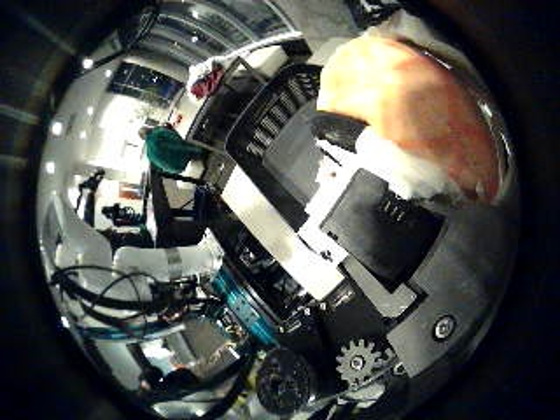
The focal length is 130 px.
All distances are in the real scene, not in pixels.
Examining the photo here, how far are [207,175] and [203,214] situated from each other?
933 mm

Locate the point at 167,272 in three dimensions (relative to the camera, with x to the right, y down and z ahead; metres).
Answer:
(-0.321, 0.190, 0.279)

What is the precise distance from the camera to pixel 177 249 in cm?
34.7

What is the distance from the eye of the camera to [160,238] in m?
0.453

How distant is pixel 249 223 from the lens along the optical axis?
43.5 centimetres

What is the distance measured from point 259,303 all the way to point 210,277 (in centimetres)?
23.2

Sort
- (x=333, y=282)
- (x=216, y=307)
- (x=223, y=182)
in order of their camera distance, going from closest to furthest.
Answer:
(x=333, y=282)
(x=216, y=307)
(x=223, y=182)

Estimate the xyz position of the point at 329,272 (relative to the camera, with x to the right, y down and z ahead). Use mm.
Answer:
(126, 161, 290)

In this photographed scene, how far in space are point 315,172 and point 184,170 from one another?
205.0 cm

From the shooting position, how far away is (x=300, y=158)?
13.71 inches

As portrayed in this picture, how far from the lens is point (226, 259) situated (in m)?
0.396

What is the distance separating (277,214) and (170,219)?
0.556 meters

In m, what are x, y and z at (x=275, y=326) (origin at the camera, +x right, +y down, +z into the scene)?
(-0.008, 0.336, 0.285)

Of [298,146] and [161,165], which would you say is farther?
[161,165]

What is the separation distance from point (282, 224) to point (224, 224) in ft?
1.673

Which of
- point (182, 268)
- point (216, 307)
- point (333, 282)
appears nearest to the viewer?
point (333, 282)

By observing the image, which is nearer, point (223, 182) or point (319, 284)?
point (319, 284)

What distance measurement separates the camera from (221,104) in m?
1.940

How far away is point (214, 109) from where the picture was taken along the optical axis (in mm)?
2020

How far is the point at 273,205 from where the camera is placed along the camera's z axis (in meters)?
0.220

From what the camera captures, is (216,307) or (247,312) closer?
(247,312)

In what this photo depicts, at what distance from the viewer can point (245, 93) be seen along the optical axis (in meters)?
1.606

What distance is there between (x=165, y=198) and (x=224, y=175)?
105.2 cm
